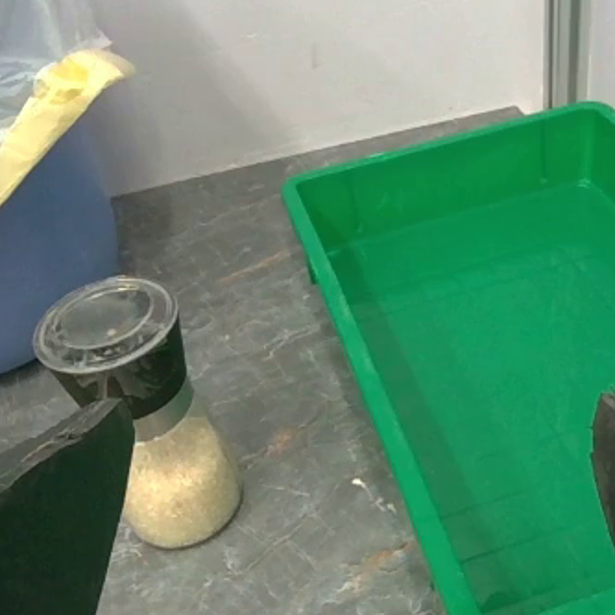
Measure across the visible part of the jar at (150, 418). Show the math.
Physical size: about 13.9 cm
Edges: (85, 286), (209, 536)
Apparent size = sqrt((209 - 85)^2 + (536 - 286)^2) = 279 px
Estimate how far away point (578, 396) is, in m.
0.45
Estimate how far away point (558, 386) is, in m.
0.46
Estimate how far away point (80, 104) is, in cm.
41.0
